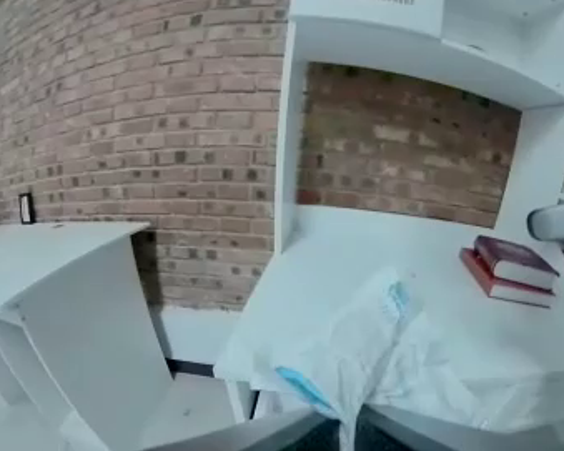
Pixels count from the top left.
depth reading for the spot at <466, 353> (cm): 25.5
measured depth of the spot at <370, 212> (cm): 73.6
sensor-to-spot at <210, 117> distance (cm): 82.3
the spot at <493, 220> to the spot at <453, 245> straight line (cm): 23.9
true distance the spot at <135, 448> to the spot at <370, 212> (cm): 120.9
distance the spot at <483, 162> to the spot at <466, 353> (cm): 73.6
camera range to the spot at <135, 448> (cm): 68.3
